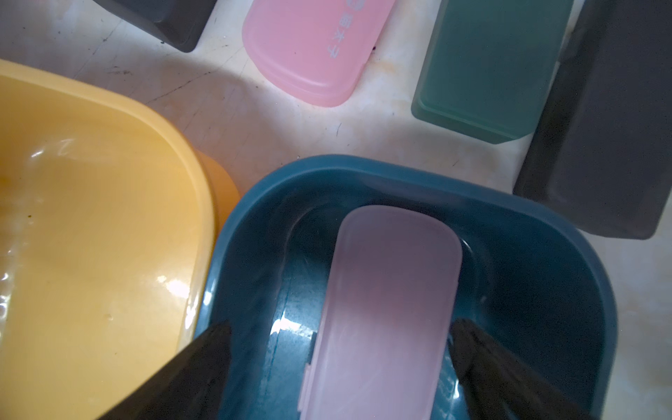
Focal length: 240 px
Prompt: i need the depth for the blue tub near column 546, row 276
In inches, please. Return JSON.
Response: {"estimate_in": 4.7}

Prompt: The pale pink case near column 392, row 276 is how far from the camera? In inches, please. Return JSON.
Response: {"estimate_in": 5.4}

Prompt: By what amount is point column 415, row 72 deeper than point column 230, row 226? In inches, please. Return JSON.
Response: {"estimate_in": 2.7}

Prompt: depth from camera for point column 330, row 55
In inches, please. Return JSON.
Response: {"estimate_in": 5.8}

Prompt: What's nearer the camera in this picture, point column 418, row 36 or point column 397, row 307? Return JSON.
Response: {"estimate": "point column 397, row 307"}

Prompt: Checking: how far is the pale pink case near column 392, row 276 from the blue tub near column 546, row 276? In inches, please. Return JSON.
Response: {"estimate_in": 3.0}

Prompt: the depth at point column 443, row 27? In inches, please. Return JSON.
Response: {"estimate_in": 5.6}

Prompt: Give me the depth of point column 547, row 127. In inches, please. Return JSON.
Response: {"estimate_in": 6.2}

